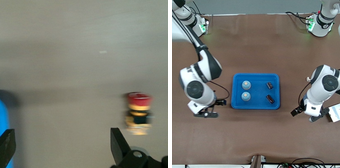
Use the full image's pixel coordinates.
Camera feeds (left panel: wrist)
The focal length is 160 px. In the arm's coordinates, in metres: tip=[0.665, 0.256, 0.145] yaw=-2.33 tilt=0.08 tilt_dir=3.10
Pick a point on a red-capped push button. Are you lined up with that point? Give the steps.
Red-capped push button: pixel (138, 111)
Where the gripper would land: (63, 89)
Gap right in the picture ≈ 0.142 m
Gap up in the picture ≈ -0.039 m
Picture right, in the arm's axes = (cos(yaw), sin(yaw)) = (cos(-2.33), sin(-2.33)) = (-0.688, -0.725)
Picture up, in the arm's axes = (-sin(yaw), cos(yaw)) = (0.725, -0.688)
Move = gap right × picture right + gap up × picture up = 0.142 × (-0.688, -0.725) + (-0.039) × (0.725, -0.688) = (-0.126, -0.076) m
Goal = tip + move = (0.665, 0.256) + (-0.126, -0.076) = (0.539, 0.180) m
Length of the move = √((-0.126)² + (-0.076)²) = 0.147 m
Lined up (within 0.02 m)? 0.147 ≥ 0.02, so no
